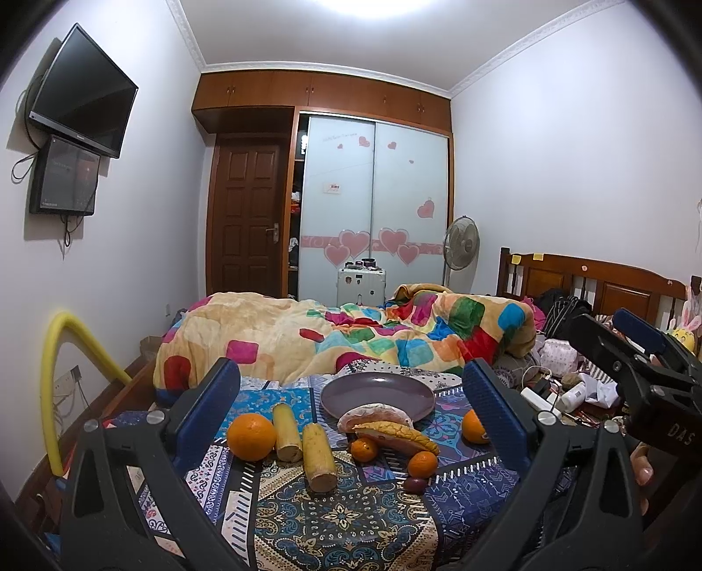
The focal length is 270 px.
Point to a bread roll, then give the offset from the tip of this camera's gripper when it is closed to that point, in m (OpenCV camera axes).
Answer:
[377,415], offset (0.034, 0.143, 0.201)

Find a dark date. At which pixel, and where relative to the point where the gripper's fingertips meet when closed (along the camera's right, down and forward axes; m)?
[415,484], offset (0.070, 0.187, 0.101)

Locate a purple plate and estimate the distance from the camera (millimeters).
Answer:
(377,390), 478 millimeters

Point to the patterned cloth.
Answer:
(351, 518)

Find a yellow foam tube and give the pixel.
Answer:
(48, 388)

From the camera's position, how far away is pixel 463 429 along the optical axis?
0.322m

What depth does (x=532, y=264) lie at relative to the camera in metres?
1.450

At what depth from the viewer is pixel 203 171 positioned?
2468 millimetres

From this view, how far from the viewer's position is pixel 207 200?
2.537m

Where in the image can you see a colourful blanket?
(351,333)

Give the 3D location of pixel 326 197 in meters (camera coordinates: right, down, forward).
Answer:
(-0.219, -0.739, 2.238)

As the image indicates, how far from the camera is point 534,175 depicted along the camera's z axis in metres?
1.387

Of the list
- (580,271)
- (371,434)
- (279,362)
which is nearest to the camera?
(371,434)

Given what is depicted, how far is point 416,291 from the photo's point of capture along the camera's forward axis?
134.0 centimetres

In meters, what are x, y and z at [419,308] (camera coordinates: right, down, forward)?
(0.298, 0.110, 1.163)

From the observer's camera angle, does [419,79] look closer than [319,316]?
No

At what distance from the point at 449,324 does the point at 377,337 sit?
296 mm

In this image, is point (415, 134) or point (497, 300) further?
point (415, 134)

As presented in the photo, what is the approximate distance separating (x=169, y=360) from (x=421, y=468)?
72.5cm

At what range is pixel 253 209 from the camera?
8.754 ft

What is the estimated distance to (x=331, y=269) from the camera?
7.597 feet

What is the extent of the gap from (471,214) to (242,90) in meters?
2.388

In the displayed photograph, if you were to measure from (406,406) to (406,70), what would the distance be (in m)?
2.743
